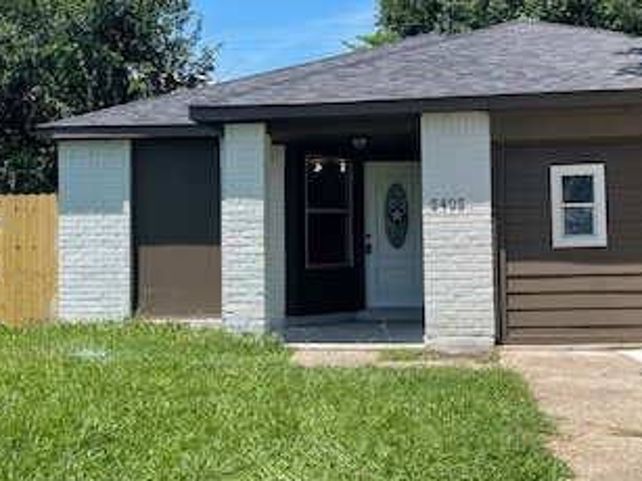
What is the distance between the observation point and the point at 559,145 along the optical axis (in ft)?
29.5

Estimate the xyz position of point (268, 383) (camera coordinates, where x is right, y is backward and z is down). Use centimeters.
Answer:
(-40, -678, 111)

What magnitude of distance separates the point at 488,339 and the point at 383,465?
469cm

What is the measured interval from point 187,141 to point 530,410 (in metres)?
6.19

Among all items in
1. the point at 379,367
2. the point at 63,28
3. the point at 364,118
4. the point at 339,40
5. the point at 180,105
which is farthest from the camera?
the point at 339,40

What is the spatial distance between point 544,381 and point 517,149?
2.86m

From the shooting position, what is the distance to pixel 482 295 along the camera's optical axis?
353 inches

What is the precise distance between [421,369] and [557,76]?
3631 millimetres

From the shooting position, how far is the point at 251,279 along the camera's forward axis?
9499 millimetres

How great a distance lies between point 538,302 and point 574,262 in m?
0.57

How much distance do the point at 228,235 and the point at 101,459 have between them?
4.95 metres

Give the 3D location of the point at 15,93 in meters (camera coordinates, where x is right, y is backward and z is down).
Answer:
(-7.77, -22.04, -3.78)

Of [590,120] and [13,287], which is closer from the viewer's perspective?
[590,120]

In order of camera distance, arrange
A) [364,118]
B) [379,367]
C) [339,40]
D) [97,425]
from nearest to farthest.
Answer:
[97,425]
[379,367]
[364,118]
[339,40]

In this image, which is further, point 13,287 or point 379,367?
point 13,287

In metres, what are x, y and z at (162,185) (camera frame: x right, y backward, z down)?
(-1.97, -10.71, -0.70)

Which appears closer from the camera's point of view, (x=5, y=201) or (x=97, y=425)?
(x=97, y=425)

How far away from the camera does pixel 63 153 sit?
10.8 metres

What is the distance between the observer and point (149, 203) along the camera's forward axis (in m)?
10.7

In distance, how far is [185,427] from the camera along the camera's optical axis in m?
5.34

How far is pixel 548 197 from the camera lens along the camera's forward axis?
903cm

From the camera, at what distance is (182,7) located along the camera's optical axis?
22978mm

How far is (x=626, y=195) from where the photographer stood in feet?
29.2
